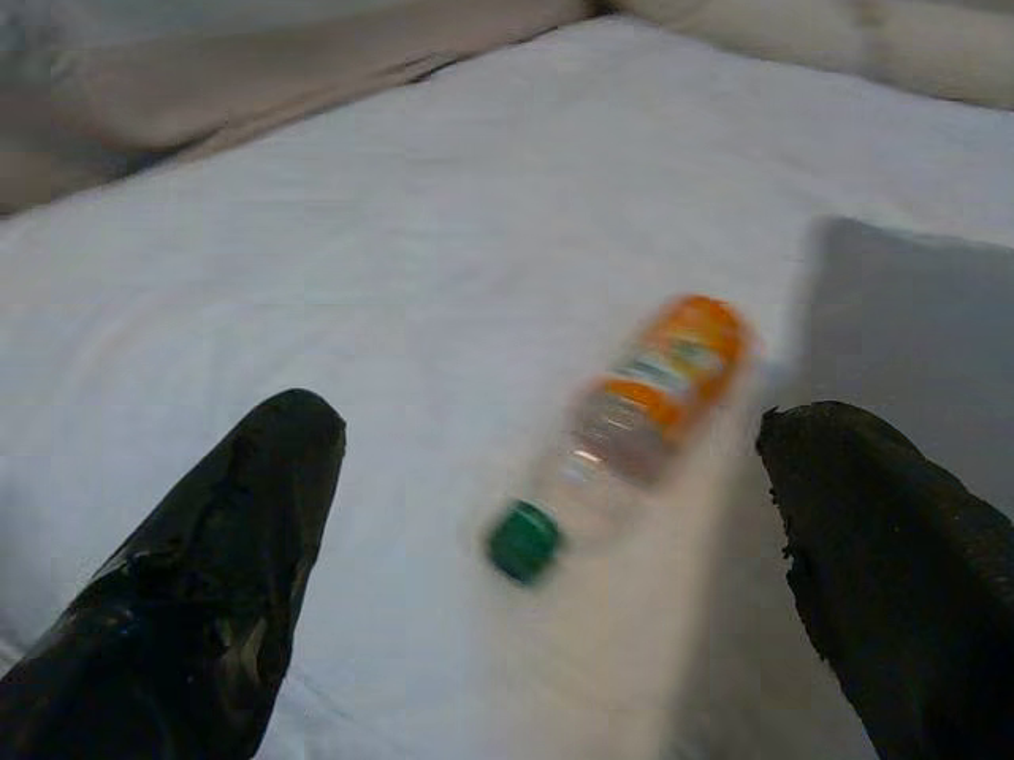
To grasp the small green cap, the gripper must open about 27mm.
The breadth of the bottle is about 55mm.
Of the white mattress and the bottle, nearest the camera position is the bottle.
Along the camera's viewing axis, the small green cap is 270mm out.
